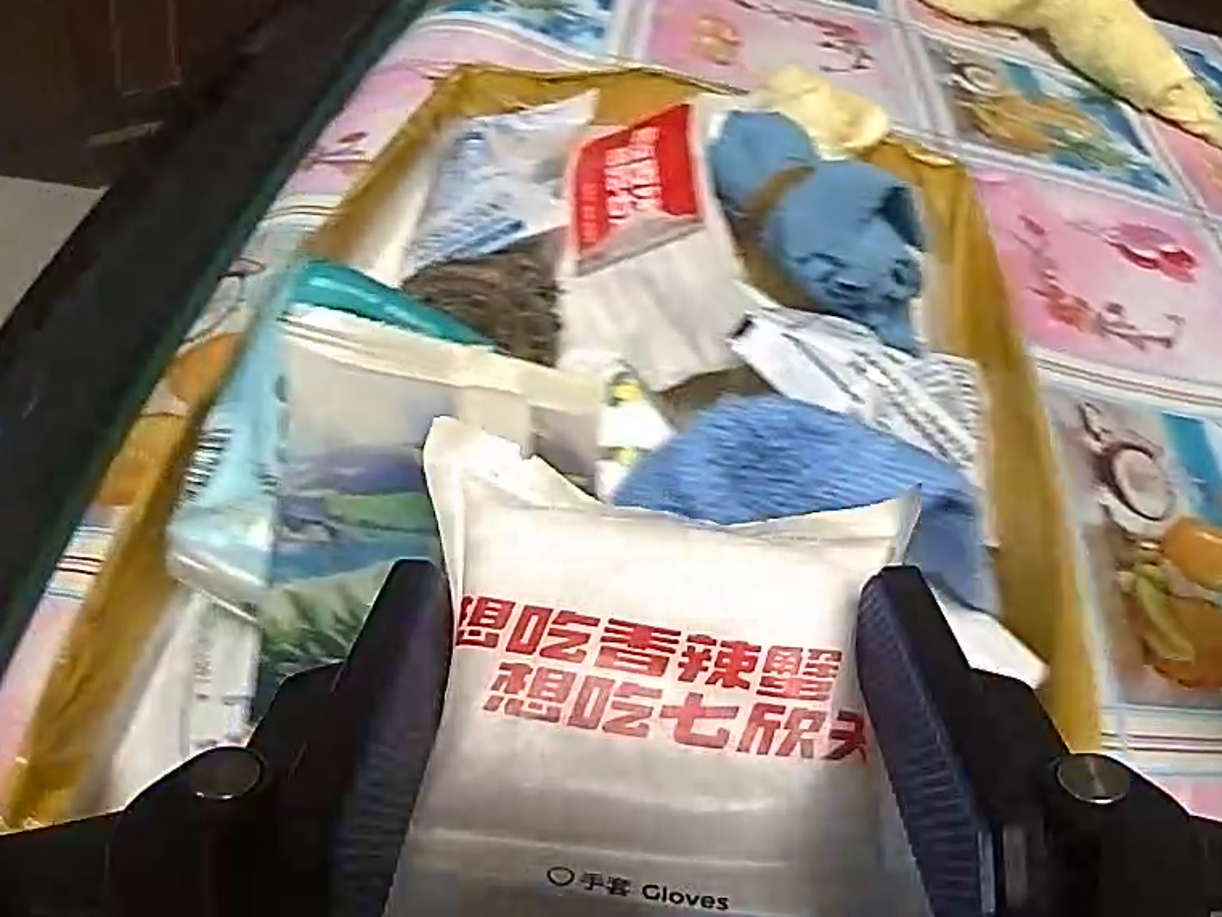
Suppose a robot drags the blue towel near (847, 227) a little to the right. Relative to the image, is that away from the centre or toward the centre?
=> away from the centre
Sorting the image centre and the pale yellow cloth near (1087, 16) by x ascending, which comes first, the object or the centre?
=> the centre
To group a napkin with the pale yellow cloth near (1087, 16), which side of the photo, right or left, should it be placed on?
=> right
